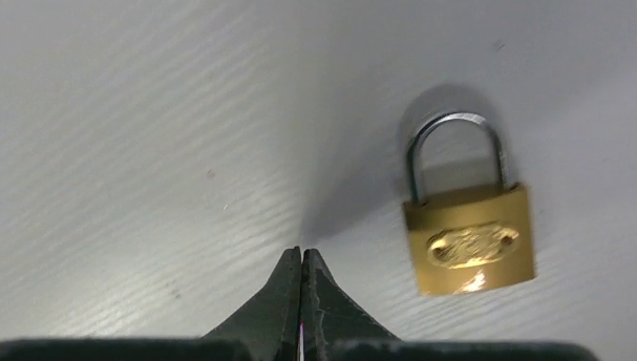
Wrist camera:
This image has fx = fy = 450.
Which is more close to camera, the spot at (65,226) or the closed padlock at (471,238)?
The closed padlock at (471,238)
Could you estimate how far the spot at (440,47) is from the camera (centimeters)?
13.0 cm
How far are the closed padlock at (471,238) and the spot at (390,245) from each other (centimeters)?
2.7 cm
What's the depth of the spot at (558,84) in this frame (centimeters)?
13.0 cm
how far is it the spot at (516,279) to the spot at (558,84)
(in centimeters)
6.0 cm
